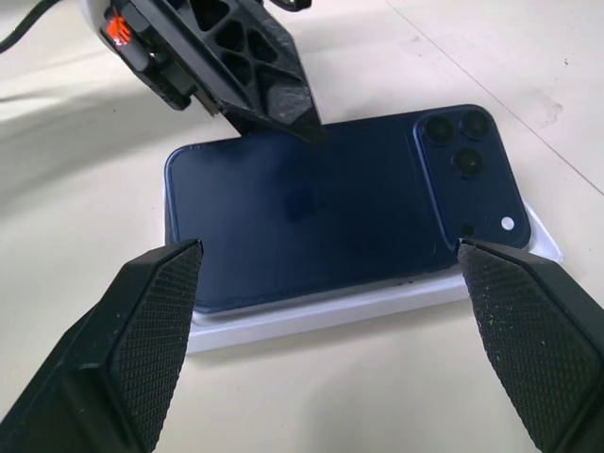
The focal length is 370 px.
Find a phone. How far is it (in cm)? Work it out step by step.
Position in the image: (293, 217)
Endpoints: (166, 235), (512, 173)
Span in the image = √((512 - 166)² + (235 - 173)²) = 352 px
True span ≈ 16.0 cm
Depth = focal length · true span / span in the image = 370 · 16.0 / 352 = 16.8 cm
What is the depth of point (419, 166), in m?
0.17
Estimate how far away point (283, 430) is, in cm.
14.3
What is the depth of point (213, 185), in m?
0.16
